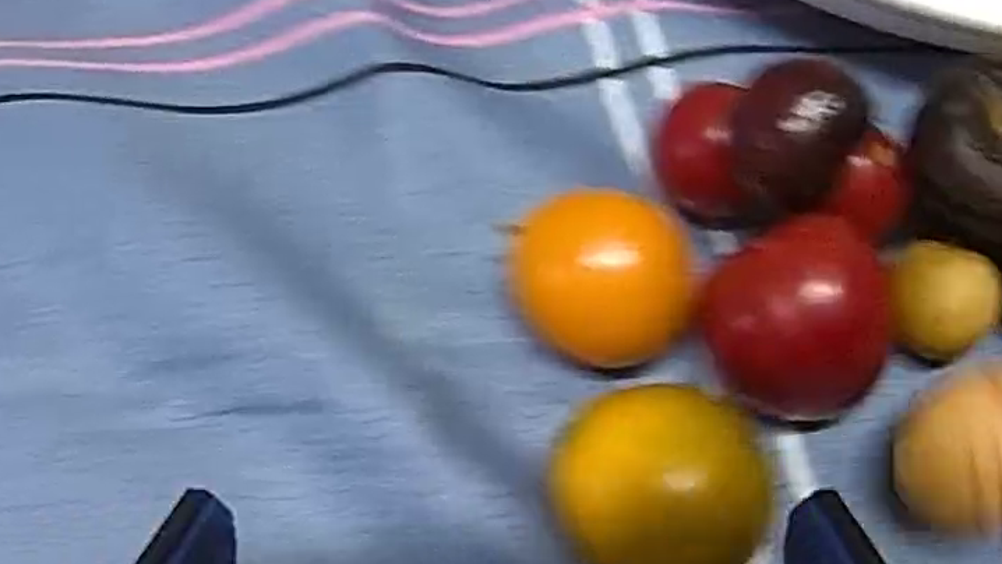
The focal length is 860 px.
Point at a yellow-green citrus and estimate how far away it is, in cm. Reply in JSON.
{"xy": [662, 489], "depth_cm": 14.1}
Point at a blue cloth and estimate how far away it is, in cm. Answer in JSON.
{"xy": [90, 293], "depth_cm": 19.2}
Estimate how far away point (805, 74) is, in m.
0.168
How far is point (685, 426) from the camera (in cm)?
14.5
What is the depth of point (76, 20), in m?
0.245
